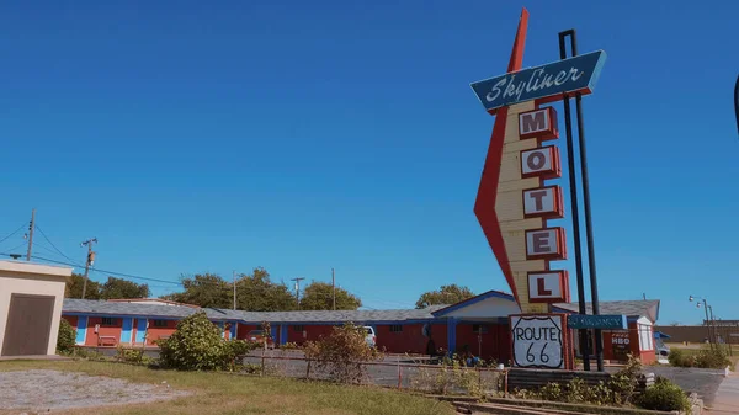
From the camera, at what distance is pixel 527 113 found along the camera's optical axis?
1809 centimetres

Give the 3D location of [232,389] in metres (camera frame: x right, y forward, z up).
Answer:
(-4.14, 16.39, -5.49)

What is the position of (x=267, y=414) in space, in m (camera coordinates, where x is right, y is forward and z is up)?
(-2.33, 12.45, -4.74)

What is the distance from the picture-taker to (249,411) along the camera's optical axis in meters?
12.7

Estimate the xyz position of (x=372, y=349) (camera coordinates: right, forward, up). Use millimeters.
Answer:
(109, 19266, -5018)

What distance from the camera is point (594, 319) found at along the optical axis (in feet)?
51.0

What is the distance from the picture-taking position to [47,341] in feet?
86.4

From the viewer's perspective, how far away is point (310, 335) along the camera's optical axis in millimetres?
50844

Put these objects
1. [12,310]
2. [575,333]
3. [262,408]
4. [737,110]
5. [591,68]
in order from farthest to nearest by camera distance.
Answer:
[575,333], [12,310], [591,68], [262,408], [737,110]

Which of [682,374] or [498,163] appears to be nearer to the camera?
[498,163]

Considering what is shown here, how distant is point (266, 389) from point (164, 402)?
344 cm

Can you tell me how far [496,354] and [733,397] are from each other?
20420 mm

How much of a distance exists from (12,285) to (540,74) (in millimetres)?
24750

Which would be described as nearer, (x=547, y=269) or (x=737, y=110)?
(x=737, y=110)

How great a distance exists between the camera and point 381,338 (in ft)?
151

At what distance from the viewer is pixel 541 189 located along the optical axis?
686 inches

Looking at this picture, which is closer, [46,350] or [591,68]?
[591,68]

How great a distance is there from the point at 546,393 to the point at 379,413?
5.35 m

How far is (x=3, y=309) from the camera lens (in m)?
24.9

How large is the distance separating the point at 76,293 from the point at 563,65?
76.2m

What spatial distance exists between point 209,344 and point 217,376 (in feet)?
6.99

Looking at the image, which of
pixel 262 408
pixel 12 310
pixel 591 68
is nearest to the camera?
pixel 262 408

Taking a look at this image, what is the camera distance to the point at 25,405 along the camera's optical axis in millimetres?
13000
